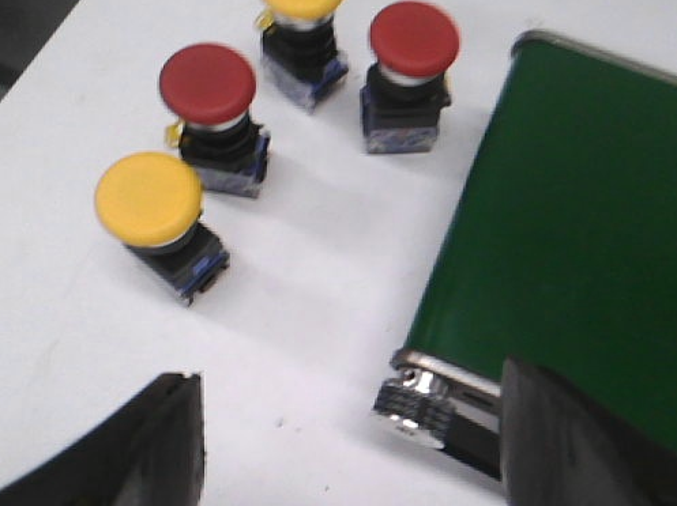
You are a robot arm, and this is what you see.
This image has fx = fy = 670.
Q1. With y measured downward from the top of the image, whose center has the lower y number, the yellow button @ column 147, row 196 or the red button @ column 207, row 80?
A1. The red button

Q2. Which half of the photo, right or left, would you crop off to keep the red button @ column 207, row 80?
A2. Right

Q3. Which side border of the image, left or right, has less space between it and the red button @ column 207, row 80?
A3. Left

